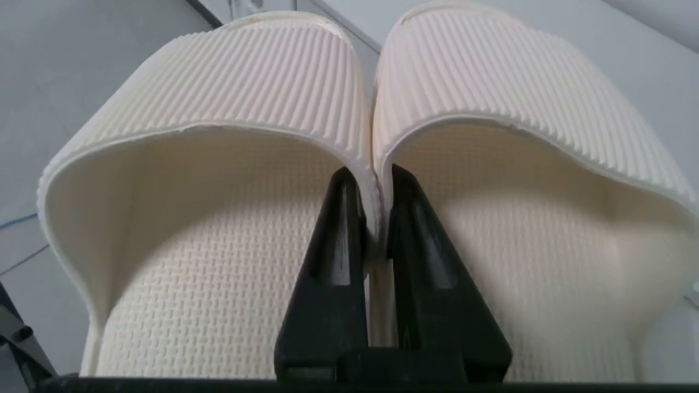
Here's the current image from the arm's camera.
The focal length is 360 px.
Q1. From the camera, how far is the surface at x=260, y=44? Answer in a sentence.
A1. The surface at x=260, y=44 sits 18.6 centimetres from the camera.

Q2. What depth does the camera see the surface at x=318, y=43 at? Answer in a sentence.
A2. Seen from the camera, the surface at x=318, y=43 lies at a depth of 19.4 centimetres.

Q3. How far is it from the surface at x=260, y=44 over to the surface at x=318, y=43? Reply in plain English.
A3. Straight-line distance, the surface at x=260, y=44 to the surface at x=318, y=43: 3.1 centimetres.

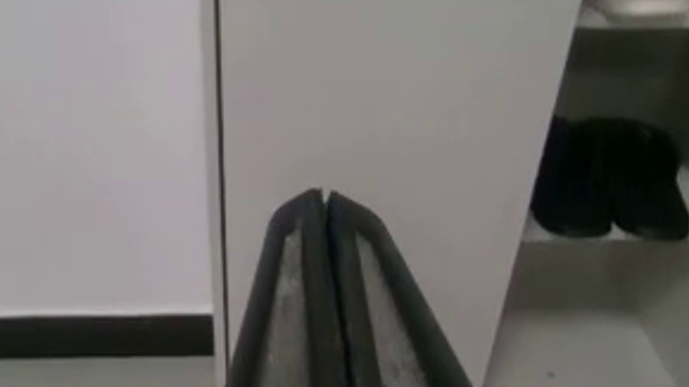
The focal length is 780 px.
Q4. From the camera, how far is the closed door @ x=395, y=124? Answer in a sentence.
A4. The closed door @ x=395, y=124 sits 53.1 centimetres from the camera.

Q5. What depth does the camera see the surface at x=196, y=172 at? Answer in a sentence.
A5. Seen from the camera, the surface at x=196, y=172 lies at a depth of 81.5 centimetres.

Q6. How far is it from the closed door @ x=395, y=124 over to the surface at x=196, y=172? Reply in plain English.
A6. Straight-line distance, the closed door @ x=395, y=124 to the surface at x=196, y=172: 34.2 centimetres.

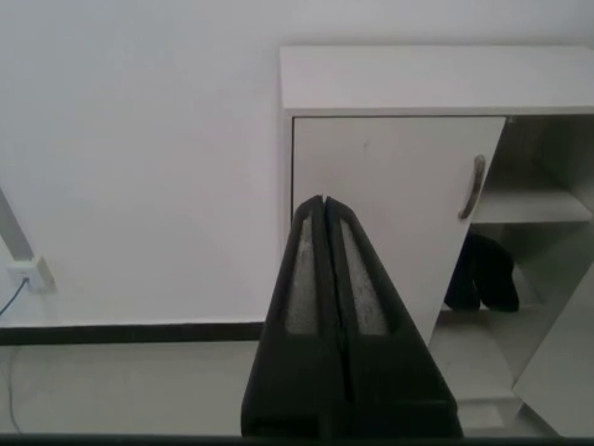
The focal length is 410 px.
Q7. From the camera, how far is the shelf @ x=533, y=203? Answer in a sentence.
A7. The shelf @ x=533, y=203 sits 61.5 centimetres from the camera.

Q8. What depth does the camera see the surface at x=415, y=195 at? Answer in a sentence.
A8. Seen from the camera, the surface at x=415, y=195 lies at a depth of 47.1 centimetres.

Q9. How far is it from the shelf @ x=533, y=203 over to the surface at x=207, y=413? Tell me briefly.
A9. Straight-line distance, the shelf @ x=533, y=203 to the surface at x=207, y=413: 75.7 centimetres.

